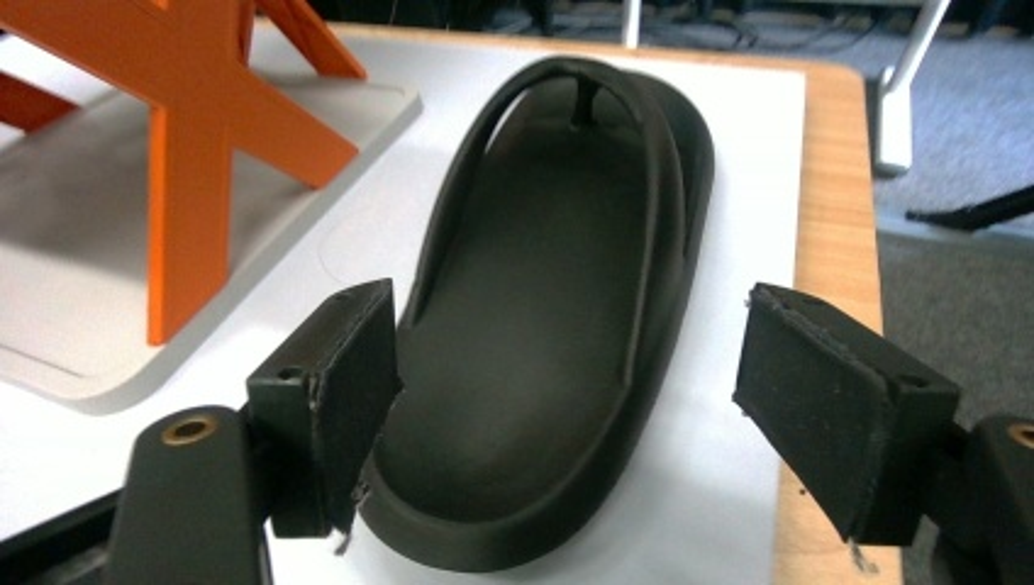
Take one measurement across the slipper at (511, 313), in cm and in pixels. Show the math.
Physical size ~ 9.3 cm
Opposite edges: (416, 284), (666, 360)
Size in pixels = sqrt((666 - 416)**2 + (360 - 284)**2) = 261 px
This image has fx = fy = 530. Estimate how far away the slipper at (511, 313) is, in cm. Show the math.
Depth = focal length * physical size / size in pixels = 530 * 9.3 / 261 = 18.9 cm
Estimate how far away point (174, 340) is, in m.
0.212
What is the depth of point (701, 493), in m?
0.167
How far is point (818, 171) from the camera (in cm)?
30.4
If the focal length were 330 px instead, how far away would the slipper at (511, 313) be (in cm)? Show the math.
Depth = focal length * physical size / size in pixels = 330 * 9.3 / 261 = 11.8 cm
